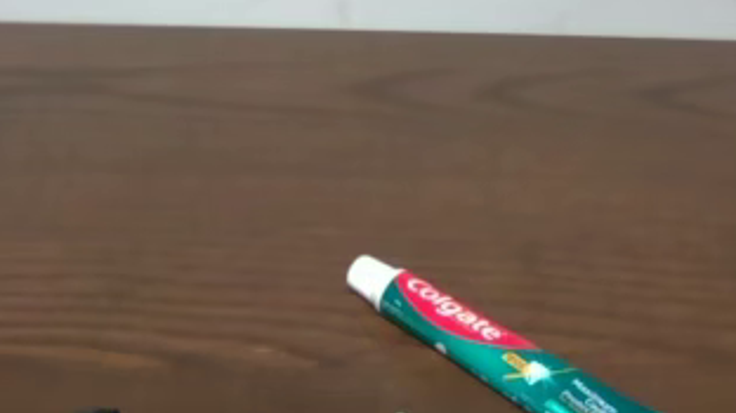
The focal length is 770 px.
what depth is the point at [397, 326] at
13.4 in

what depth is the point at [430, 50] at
22.6 in

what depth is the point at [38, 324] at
13.9 in

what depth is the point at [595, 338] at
12.9 in

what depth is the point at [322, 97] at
20.2 in

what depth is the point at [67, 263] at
15.2 in

